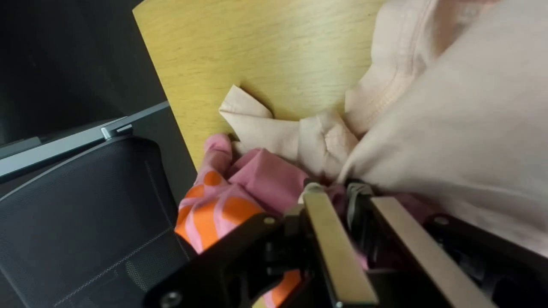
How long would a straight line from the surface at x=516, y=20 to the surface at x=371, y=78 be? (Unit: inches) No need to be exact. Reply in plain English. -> The direct distance between the surface at x=516, y=20 and the surface at x=371, y=78 works out to 3 in.
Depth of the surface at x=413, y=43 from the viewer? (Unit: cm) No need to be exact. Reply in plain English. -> Looking through the camera, the surface at x=413, y=43 is about 15 cm away.
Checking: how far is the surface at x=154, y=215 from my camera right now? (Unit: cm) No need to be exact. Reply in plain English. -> The distance between the lens and the surface at x=154, y=215 is 67 cm.
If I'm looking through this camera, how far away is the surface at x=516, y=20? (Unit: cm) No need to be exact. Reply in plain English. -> The distance from the camera to the surface at x=516, y=20 is 13 cm.
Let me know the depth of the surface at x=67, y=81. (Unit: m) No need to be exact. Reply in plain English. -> The distance between the lens and the surface at x=67, y=81 is 3.46 m.
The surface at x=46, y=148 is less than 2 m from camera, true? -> no
